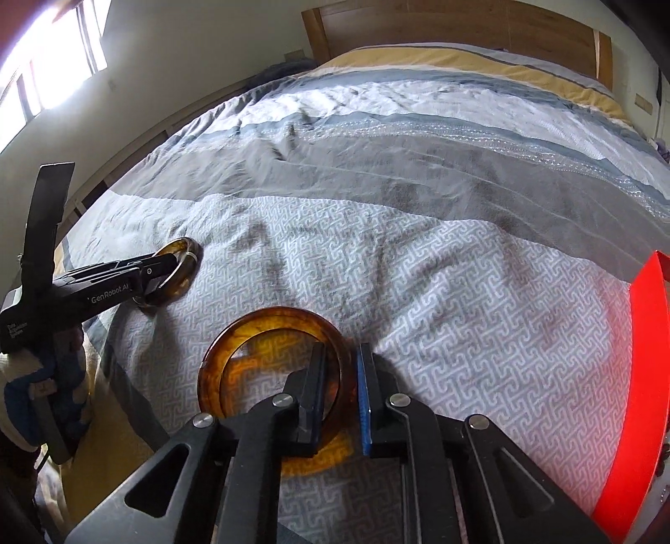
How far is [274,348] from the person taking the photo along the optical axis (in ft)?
0.392

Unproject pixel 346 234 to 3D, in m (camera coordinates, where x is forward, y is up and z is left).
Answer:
(0.155, 0.031, -0.003)

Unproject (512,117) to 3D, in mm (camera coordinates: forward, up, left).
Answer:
(287, 277, -284)

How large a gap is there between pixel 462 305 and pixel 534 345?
0.042m

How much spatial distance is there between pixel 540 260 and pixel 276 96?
2.917ft

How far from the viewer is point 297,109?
1.416 ft

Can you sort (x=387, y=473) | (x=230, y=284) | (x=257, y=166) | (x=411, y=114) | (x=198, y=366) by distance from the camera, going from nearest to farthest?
(x=387, y=473), (x=198, y=366), (x=230, y=284), (x=257, y=166), (x=411, y=114)

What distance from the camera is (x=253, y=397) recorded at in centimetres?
10.7

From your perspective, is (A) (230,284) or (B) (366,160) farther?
(B) (366,160)

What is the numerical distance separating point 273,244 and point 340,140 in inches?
7.04

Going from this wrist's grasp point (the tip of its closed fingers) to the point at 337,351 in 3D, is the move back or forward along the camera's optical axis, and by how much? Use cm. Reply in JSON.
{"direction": "back", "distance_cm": 2.5}

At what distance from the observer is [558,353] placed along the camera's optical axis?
0.086 metres

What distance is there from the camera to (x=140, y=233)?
0.243 metres

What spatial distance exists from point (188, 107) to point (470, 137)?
1.586m

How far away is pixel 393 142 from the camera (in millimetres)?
236

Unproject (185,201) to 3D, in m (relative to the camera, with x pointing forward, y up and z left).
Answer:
(0.260, 0.102, 0.188)

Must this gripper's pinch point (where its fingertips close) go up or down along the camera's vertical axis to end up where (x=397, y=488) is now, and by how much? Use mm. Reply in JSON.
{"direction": "down", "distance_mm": 40}

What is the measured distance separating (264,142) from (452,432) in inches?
15.36

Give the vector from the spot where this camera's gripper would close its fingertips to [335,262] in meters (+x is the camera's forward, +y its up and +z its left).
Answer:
(0.014, 0.049, 0.004)

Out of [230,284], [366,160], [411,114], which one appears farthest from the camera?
[411,114]

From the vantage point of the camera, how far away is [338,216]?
166 millimetres

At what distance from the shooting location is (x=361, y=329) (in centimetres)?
11.7

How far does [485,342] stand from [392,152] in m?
0.193

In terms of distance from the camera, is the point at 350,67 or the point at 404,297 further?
the point at 350,67

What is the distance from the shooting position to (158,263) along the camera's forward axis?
155 mm

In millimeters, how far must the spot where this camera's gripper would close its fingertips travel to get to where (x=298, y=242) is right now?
76

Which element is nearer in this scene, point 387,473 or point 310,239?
point 387,473
